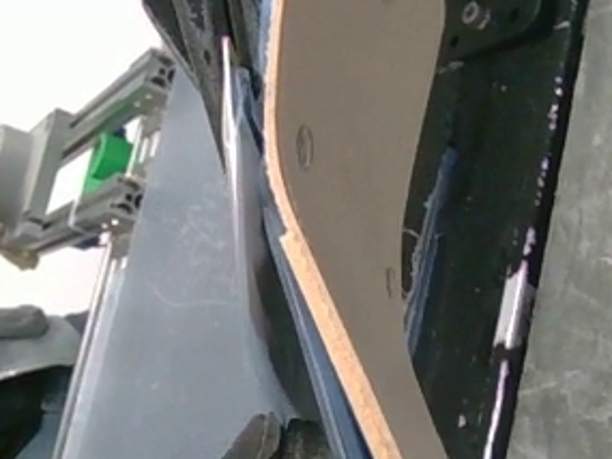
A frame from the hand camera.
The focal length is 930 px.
In this image, the depth of the point at (138, 176) is roughly 828 mm.
Relative to the camera, the point at (563, 279) sits at a depth of 340 mm.
The point at (97, 299) is at a depth of 848 mm.
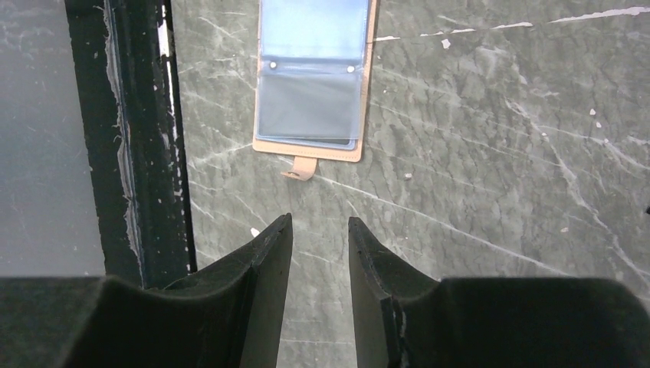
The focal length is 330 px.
In this image, the depth of the point at (216, 192) is roughly 340 mm.
Relative to the camera, the point at (96, 152) sits at a depth of 365 mm.
The point at (243, 44) is at a depth of 310 mm.
